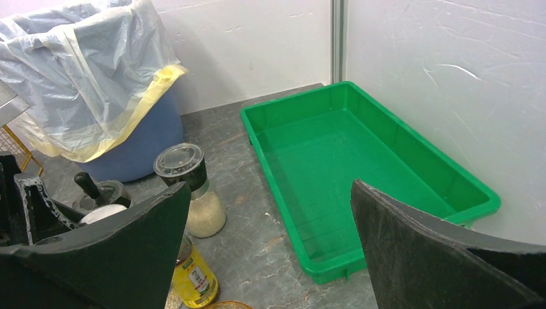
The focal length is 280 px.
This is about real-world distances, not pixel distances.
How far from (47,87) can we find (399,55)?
20.75 inches

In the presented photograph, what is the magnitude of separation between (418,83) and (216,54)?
43.0 centimetres

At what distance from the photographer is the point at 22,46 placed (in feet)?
1.04

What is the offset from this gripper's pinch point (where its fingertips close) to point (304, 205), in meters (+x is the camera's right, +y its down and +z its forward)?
(0.051, 0.060, 0.279)

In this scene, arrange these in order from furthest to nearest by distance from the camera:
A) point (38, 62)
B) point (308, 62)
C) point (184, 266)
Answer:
point (308, 62) → point (38, 62) → point (184, 266)

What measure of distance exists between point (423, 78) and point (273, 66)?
1.197 ft

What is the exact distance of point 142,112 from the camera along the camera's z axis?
16.31 inches

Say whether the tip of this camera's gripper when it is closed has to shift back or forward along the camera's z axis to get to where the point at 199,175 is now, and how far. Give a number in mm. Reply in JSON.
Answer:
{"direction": "forward", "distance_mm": 195}

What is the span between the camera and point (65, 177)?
570mm

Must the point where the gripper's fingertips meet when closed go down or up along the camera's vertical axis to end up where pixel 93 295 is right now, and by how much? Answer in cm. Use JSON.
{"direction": "down", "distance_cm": 1.8}

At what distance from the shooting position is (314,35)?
26.42 inches

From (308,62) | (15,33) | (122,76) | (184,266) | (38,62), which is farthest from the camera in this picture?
(308,62)

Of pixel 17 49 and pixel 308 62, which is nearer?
pixel 17 49

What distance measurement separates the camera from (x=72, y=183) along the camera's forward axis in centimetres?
55.1

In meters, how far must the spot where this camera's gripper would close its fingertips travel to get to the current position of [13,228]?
0.20

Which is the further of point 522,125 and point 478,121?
point 478,121

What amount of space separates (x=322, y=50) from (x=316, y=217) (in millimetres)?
464

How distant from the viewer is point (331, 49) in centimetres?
69.1

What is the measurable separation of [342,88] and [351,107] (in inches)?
1.76

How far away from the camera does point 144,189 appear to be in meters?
0.51

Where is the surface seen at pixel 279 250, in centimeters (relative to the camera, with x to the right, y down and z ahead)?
(1.1, 12.9, 37.7)

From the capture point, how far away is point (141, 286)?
0.10 m

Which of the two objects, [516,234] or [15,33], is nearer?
[516,234]

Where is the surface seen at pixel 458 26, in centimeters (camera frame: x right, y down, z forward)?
(23.5, -16.1, 34.6)

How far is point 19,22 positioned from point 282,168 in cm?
49.6

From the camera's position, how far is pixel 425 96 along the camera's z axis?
0.43 metres

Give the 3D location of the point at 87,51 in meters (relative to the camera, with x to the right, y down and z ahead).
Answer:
(-0.231, -0.130, 0.345)
